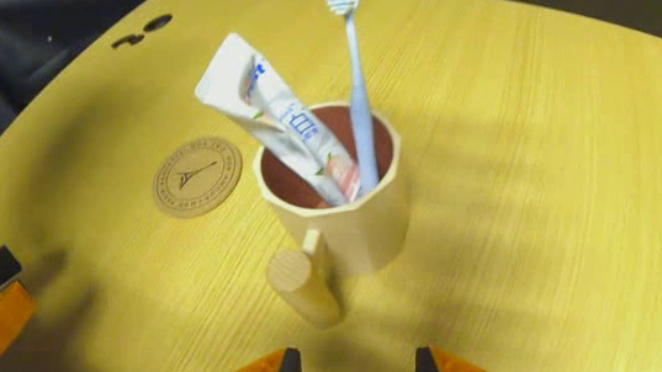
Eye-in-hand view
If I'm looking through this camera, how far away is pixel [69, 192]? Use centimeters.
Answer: 36.8 cm
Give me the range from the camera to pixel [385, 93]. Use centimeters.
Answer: 35.3 cm
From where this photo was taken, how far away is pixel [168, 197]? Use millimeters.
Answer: 327 mm
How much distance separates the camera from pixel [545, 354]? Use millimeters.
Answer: 189 mm
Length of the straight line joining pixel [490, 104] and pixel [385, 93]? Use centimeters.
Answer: 9.6 cm
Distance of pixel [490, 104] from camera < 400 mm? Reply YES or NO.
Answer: YES
